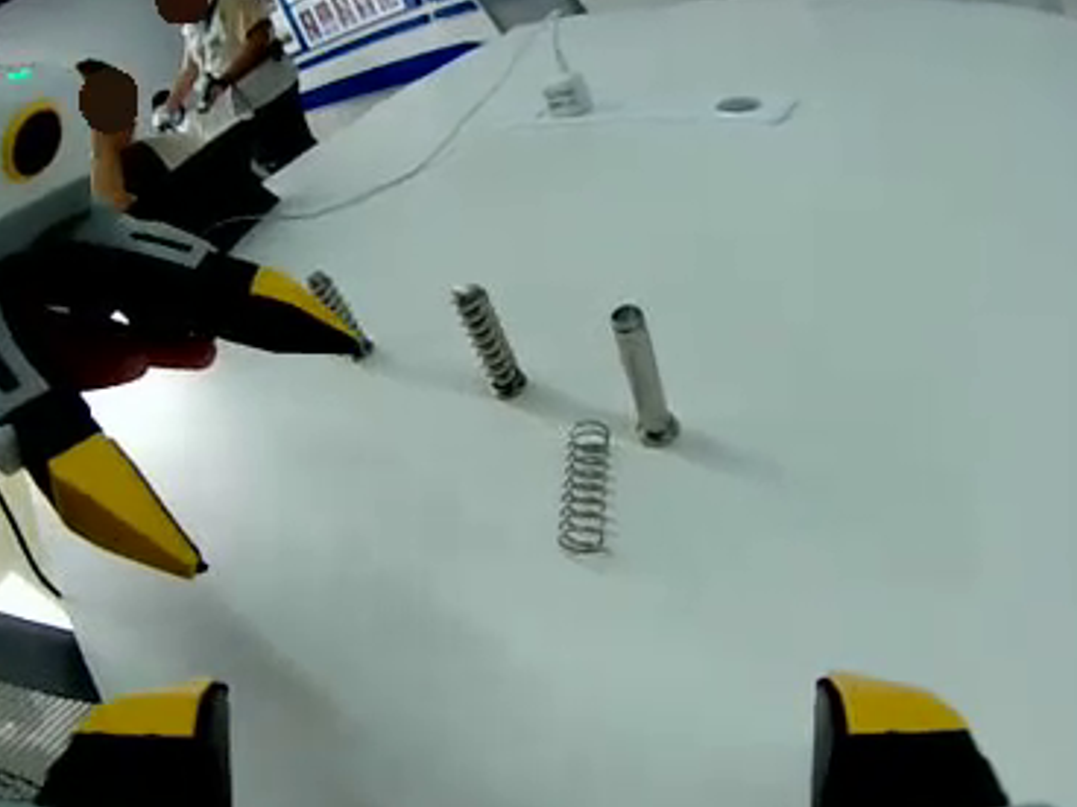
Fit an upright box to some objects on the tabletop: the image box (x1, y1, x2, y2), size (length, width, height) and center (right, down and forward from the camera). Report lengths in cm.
1. metal pin: [612, 304, 679, 447], [1.3, 1.3, 5.5], [3.7, -0.7, 21.8] cm

